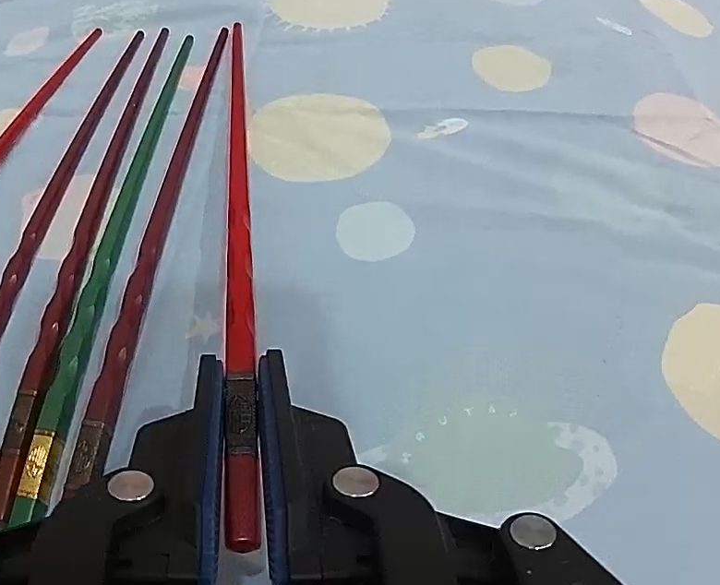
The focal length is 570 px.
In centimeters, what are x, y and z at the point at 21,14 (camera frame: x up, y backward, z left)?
(17.8, -28.7, 21.1)

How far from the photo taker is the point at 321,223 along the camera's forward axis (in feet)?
0.59

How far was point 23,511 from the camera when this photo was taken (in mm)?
119

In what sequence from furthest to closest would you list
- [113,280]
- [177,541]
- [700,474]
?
[113,280], [700,474], [177,541]

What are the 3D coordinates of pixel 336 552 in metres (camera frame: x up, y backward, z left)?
(-0.035, -0.072, 0.002)

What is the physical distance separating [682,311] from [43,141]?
0.819ft

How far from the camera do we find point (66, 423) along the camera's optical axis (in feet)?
0.45

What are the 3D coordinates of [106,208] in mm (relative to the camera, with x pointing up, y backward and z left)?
(29, -185, 88)

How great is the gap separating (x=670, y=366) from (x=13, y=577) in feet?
0.53

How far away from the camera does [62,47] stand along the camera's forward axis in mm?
255

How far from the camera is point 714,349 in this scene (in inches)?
5.90

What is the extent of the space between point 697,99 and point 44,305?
0.28 meters

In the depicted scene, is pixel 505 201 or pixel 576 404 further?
pixel 505 201

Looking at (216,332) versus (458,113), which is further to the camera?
(458,113)

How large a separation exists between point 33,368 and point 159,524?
9.9 centimetres

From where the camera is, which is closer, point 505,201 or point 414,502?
point 414,502

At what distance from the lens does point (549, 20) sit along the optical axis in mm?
250

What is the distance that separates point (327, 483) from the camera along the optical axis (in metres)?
0.08

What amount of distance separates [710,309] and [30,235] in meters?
0.23

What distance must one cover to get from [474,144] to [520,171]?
2.0cm

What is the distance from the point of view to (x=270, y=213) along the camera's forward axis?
18.2cm

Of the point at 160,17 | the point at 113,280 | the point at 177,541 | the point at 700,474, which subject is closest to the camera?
the point at 177,541

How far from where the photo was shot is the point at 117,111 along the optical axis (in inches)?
8.61
